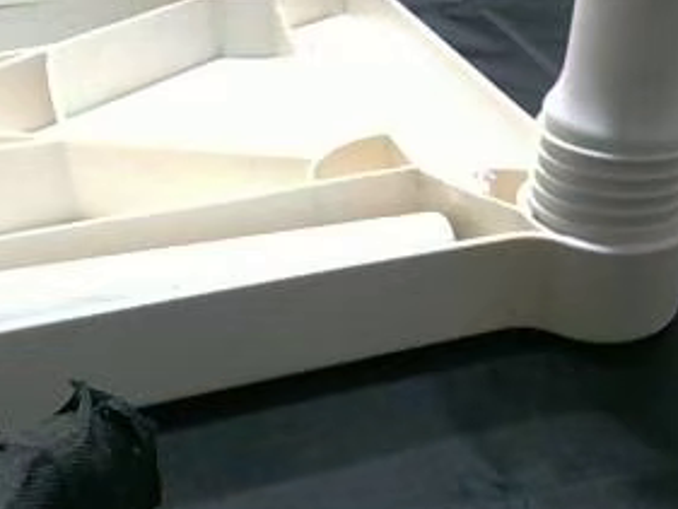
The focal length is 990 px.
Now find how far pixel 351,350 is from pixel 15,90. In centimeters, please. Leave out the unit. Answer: 22.1
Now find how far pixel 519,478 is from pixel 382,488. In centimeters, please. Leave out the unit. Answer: 3.4
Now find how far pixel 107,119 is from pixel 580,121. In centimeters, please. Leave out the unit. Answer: 23.2
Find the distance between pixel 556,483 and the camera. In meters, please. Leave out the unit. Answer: 0.237
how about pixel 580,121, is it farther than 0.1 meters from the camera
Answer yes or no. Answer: yes
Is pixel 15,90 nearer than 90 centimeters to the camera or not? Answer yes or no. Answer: yes
